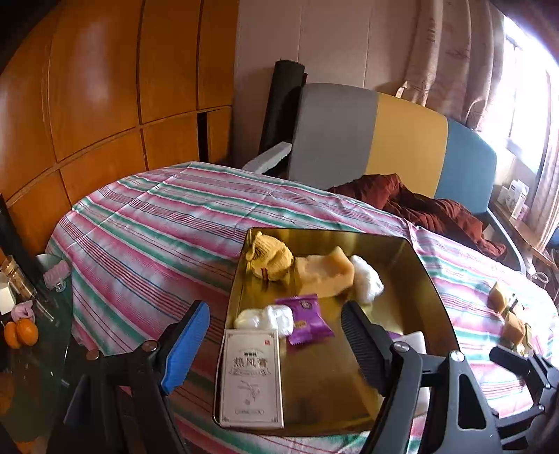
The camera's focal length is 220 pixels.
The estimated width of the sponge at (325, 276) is 8.0 centimetres.
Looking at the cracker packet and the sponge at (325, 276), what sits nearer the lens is the cracker packet.
